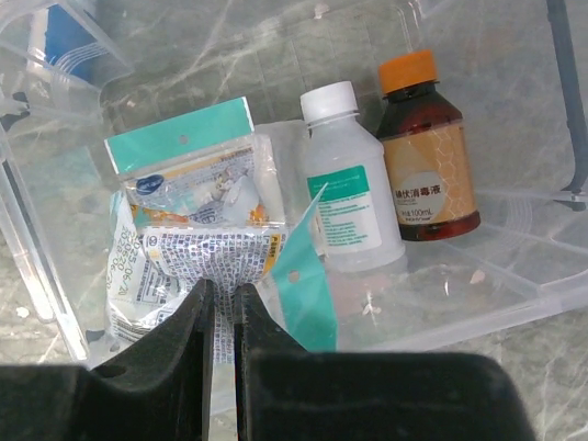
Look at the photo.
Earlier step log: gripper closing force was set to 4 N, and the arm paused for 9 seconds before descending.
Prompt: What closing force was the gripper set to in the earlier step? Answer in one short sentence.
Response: The gripper closing force was set to 4 N.

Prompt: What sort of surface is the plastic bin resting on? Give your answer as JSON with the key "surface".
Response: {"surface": "grey speckled stone-like surface"}

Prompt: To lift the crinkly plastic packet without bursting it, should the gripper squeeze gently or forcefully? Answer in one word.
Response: Gently

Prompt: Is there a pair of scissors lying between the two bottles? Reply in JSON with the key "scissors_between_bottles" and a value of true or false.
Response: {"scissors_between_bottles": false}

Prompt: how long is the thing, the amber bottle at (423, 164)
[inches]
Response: close to 3.9 inches

